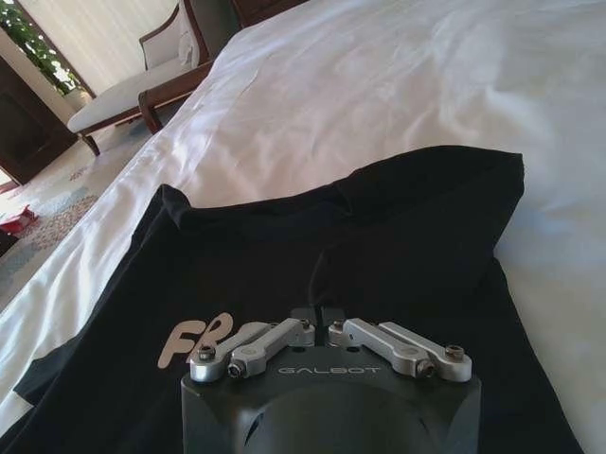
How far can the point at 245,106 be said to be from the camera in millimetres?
715

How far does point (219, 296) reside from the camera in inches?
14.34

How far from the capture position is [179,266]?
40.9cm

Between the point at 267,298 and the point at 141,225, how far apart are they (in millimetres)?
234

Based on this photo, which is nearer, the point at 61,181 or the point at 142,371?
the point at 142,371

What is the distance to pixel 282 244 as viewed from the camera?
37.6cm

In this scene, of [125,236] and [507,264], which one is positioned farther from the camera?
[125,236]

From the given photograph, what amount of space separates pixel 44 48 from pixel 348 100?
16.568ft

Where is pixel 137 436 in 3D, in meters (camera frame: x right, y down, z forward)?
(-0.123, 0.158, 0.282)

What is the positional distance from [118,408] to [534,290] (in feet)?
1.098

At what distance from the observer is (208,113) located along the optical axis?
2.596ft

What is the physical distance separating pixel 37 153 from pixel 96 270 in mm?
4678

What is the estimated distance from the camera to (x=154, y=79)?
3057 millimetres

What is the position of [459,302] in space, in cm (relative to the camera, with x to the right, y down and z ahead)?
(11.1, 5.0, 25.4)

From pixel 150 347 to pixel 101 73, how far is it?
4.324 meters

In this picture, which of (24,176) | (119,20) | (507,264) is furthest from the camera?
(24,176)

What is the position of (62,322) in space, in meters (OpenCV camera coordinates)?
(-0.297, 0.116, 0.463)

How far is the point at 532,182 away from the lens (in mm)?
307

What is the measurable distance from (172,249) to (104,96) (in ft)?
12.012

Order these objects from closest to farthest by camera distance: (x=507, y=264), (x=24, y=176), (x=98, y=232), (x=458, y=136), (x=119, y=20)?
1. (x=507, y=264)
2. (x=458, y=136)
3. (x=98, y=232)
4. (x=119, y=20)
5. (x=24, y=176)

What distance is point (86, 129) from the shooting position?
3427mm

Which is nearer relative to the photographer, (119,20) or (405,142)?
(405,142)

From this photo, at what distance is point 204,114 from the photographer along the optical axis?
2.646 ft
